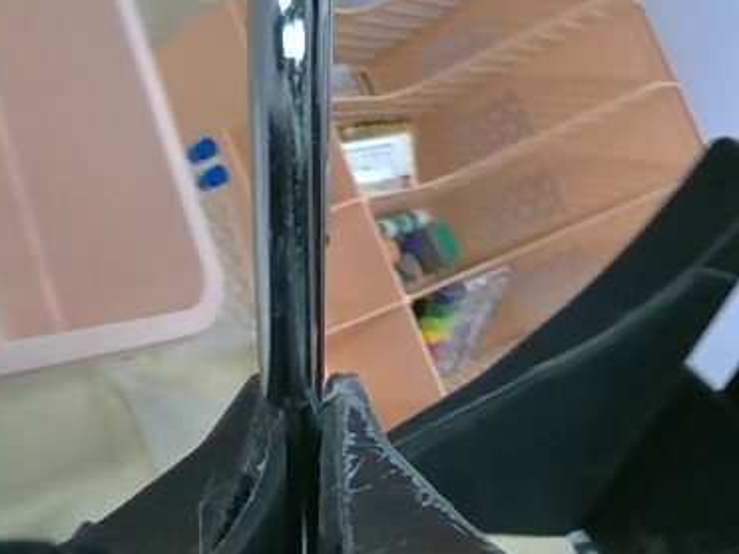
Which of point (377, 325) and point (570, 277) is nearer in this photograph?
point (377, 325)

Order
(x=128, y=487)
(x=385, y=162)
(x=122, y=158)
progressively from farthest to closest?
1. (x=385, y=162)
2. (x=128, y=487)
3. (x=122, y=158)

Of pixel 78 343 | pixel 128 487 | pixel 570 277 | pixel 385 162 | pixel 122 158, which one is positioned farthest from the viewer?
pixel 570 277

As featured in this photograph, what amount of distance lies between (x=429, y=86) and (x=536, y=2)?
5.23 inches

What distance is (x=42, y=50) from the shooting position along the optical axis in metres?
0.443

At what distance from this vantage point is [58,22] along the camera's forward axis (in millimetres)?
435

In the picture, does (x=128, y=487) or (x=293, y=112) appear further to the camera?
(x=128, y=487)

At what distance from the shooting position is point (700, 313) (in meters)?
0.184

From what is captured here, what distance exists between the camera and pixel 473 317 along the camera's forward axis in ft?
2.479

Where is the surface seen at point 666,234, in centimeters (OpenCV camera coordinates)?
(6.4, -0.9, 18.6)

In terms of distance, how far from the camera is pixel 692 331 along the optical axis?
18.7cm

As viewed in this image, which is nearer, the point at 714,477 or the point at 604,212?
the point at 714,477

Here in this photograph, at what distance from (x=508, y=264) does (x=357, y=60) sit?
25.0 cm

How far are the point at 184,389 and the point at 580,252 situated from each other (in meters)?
0.415

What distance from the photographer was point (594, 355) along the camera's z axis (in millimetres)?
179

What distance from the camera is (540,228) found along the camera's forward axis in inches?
32.04

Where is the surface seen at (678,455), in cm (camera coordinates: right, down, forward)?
(6.9, 4.0, 19.3)

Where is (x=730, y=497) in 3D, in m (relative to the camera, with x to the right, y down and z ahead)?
(0.075, 0.046, 0.181)

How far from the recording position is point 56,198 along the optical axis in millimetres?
449

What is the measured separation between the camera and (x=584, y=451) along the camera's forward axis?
19.6 centimetres

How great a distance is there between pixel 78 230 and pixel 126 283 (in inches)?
1.77

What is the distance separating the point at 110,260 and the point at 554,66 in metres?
0.497
